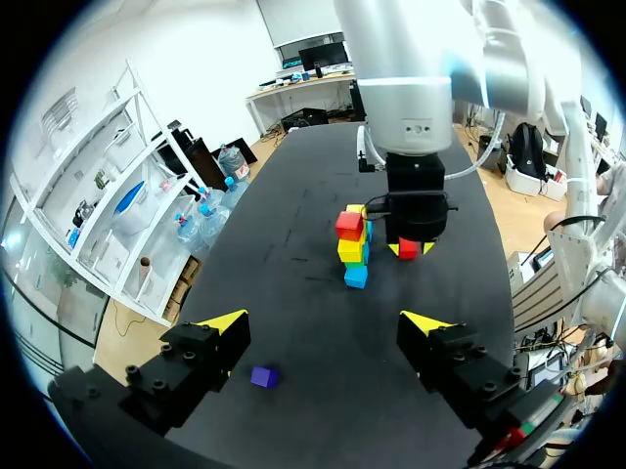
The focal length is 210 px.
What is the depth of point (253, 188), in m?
0.605
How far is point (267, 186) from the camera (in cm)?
58.9
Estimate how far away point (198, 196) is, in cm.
160.7
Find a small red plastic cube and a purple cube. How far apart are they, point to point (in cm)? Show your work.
Small red plastic cube: at (348, 227), depth ≈ 27.1 cm
Purple cube: at (264, 376), depth ≈ 25.3 cm
Difference across the image ≈ 25.6 cm
Depth difference = 27.1 − 25.3 = 1.8 cm
Distance = √(difference across the image² + depth difference²) = √(25.6² + 1.8²) = 25.7 cm
